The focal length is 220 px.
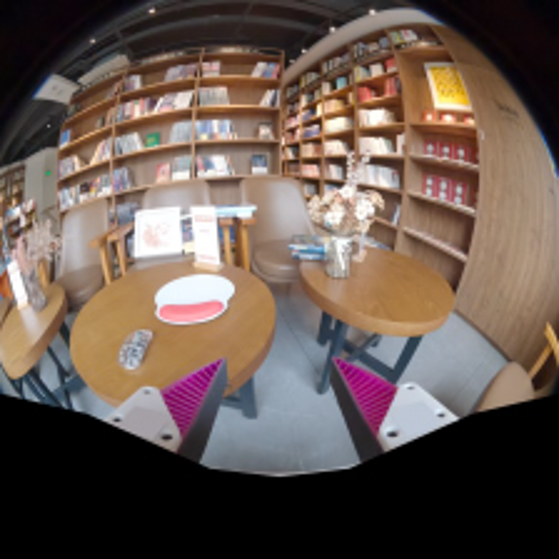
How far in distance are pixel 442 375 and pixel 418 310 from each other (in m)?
0.797

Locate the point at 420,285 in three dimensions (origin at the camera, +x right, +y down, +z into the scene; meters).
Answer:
(0.516, 0.026, 0.681)

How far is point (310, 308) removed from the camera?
151.3 centimetres

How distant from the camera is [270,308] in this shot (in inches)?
21.51

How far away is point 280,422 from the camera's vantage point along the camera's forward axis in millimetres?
754

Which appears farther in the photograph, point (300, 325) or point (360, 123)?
point (360, 123)

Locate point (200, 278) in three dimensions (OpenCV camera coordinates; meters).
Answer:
(-0.252, -0.001, 0.668)

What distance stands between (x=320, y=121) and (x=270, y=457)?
410.2 cm

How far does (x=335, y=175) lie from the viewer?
2.902 meters

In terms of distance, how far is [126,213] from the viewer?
5.753ft

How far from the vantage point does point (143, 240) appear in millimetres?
1073

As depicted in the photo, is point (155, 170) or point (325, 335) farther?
point (155, 170)

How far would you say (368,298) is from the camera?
23.49 inches

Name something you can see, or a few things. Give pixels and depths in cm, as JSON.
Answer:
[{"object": "round wooden table", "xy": [238, 328], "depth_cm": 47.2}, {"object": "small grey mouse", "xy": [136, 350], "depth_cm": 35.4}]

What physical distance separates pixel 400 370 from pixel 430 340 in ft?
2.079

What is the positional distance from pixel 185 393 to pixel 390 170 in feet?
8.408

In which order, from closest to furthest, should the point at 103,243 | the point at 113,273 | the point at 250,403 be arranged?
1. the point at 250,403
2. the point at 103,243
3. the point at 113,273

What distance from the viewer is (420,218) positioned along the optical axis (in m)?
1.914
